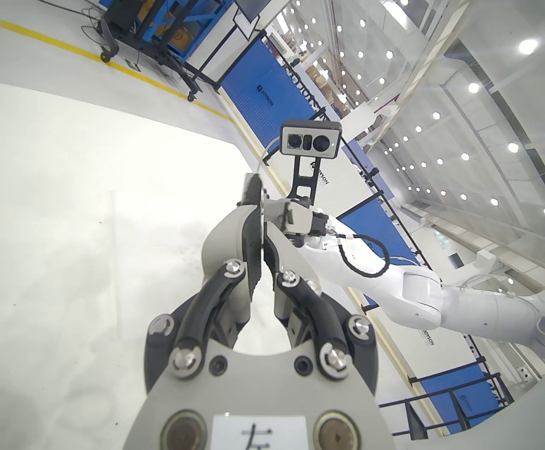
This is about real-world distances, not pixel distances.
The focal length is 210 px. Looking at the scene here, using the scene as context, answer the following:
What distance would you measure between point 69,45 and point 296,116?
254.7cm

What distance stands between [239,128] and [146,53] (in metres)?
1.53

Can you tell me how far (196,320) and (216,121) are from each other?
2.93m

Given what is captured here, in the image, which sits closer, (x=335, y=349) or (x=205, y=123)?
(x=335, y=349)

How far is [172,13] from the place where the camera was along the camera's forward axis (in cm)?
201.6

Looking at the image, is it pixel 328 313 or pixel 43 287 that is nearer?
pixel 328 313

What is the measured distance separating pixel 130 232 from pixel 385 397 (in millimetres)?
3464

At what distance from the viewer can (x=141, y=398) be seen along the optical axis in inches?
7.59

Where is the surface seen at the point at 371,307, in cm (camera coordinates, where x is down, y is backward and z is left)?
(139.9, -338.9, -181.0)

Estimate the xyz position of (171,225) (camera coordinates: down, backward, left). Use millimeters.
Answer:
(1, -330, 152)

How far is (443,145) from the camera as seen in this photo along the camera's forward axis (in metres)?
4.77

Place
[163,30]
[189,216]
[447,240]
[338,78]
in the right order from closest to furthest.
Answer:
[189,216], [163,30], [447,240], [338,78]

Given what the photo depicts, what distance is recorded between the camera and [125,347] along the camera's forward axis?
0.20 meters

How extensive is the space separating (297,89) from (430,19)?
288.1 centimetres

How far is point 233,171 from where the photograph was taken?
0.62 m

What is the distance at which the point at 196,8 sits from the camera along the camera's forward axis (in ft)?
6.80

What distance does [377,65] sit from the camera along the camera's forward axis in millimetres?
4844

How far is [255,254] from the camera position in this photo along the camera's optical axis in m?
0.12

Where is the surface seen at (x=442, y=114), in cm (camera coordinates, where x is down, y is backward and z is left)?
(-248.0, -427.1, -397.5)

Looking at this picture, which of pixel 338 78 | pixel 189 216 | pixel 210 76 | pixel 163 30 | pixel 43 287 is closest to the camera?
pixel 43 287

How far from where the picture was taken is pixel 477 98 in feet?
10.78

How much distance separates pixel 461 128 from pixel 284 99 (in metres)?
4.07

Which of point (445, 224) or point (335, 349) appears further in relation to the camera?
point (445, 224)
